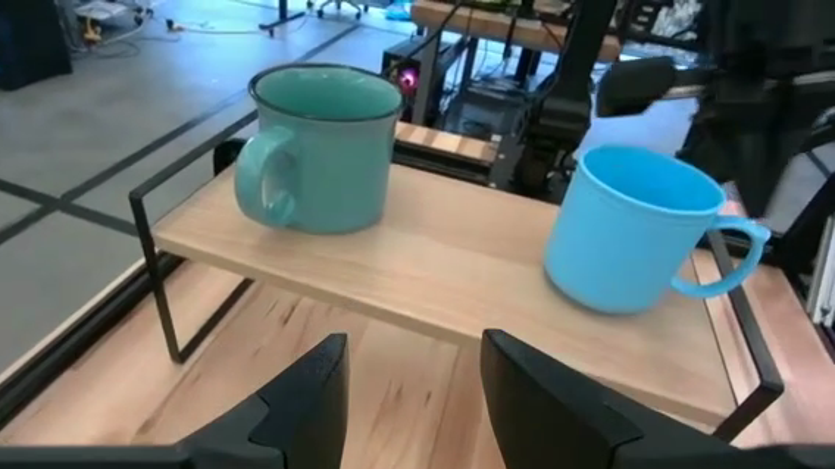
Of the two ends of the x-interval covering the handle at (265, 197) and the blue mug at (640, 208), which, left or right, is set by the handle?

left

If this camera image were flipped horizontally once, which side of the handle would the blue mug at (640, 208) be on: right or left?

left

